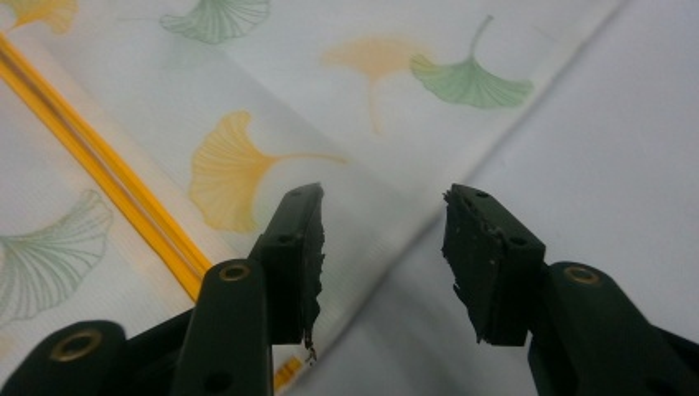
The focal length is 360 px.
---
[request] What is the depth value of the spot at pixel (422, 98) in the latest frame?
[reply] It's about 16.5 cm away.
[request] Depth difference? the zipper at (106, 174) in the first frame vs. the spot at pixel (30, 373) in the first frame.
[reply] Estimated 9.5 cm.
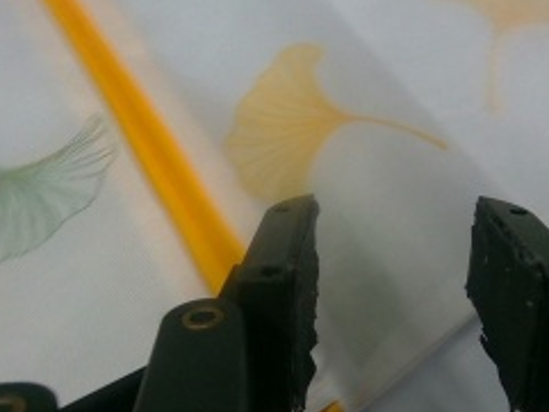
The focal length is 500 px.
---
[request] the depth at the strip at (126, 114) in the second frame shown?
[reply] Maybe 15.7 cm.
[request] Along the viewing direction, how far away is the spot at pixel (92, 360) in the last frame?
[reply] The spot at pixel (92, 360) in the last frame sits about 13.1 cm away.
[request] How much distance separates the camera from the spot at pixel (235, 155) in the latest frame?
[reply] That's 14.7 cm.
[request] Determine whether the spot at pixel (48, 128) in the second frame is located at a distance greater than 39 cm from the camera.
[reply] No.
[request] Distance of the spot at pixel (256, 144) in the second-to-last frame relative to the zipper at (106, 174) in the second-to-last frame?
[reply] 6.1 cm
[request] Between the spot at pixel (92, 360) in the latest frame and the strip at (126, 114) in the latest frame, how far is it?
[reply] Best guess: 7.1 cm.
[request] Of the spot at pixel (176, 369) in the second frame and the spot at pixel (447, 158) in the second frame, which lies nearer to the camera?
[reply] Pretty sure it's the spot at pixel (176, 369) in the second frame.
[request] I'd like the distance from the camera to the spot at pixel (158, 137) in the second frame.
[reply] It's 15.3 cm away.
